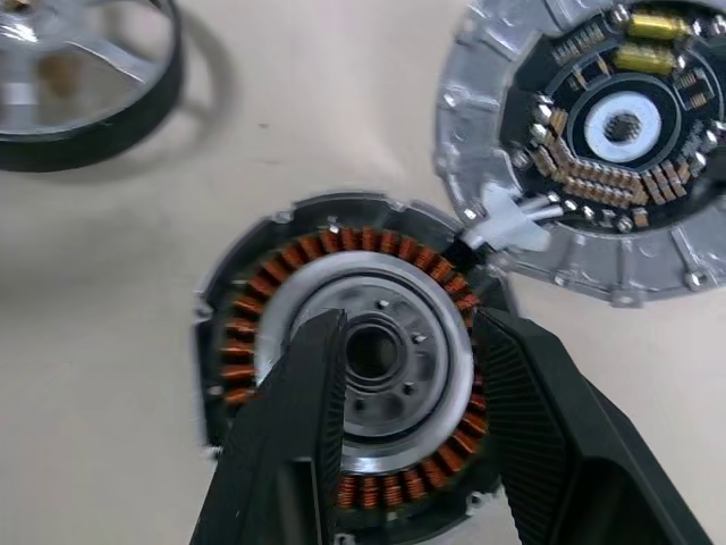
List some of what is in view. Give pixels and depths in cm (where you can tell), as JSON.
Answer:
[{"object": "motor housing", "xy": [353, 363]}, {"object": "lid", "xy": [601, 149], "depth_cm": 10.9}]

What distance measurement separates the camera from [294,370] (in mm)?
74

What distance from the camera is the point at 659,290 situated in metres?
0.114

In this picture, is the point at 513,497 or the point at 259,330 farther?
the point at 259,330

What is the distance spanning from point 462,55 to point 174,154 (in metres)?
0.095

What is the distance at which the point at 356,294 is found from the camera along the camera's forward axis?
121 millimetres

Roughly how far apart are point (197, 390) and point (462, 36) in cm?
10.2

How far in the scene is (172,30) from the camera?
135mm

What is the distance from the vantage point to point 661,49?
95 millimetres

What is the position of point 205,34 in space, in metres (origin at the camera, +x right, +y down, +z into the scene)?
(-0.058, -0.090, 0.166)

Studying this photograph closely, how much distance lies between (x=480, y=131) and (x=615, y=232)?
43 mm

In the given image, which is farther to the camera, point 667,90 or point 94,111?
point 94,111

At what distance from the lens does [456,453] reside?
0.115m

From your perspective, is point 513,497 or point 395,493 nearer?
point 513,497

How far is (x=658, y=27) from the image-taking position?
0.094 m

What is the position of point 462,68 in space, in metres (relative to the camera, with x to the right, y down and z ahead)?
(0.025, -0.051, 0.110)

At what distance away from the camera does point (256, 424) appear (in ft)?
0.213

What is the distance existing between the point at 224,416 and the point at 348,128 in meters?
0.110
